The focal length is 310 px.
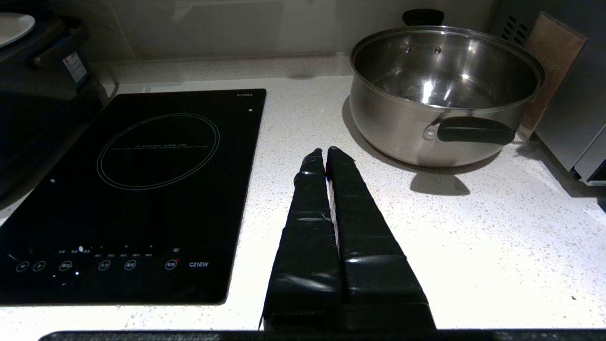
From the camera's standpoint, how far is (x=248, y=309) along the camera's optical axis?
0.293 meters

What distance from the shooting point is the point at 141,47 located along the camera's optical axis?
1.966 ft

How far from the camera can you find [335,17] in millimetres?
558

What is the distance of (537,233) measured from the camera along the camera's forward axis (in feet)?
1.120

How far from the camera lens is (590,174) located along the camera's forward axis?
34.7 cm

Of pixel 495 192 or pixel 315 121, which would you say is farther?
pixel 315 121

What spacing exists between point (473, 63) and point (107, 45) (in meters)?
0.672

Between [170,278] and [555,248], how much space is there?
41.4 centimetres

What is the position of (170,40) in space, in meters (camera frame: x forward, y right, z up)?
(0.591, -0.265, 0.259)

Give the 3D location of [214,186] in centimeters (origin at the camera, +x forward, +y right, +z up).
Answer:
(40.7, -12.2, -1.9)

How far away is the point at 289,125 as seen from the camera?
1.655ft

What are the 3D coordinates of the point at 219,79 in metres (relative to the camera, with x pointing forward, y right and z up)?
(0.618, -0.174, 0.189)

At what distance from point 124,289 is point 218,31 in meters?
0.474

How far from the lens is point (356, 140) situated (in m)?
0.467

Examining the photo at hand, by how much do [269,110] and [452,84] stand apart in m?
0.310

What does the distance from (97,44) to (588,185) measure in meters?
0.826

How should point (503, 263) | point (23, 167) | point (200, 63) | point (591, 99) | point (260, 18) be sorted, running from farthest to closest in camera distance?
point (200, 63), point (260, 18), point (23, 167), point (591, 99), point (503, 263)

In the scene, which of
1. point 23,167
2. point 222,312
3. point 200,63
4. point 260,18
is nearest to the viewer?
point 222,312

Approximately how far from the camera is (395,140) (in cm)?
38.9

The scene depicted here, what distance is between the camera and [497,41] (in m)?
0.451

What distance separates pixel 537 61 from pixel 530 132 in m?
0.100

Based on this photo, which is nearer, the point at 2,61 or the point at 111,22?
the point at 2,61

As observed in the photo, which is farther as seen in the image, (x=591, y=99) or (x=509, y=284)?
(x=591, y=99)
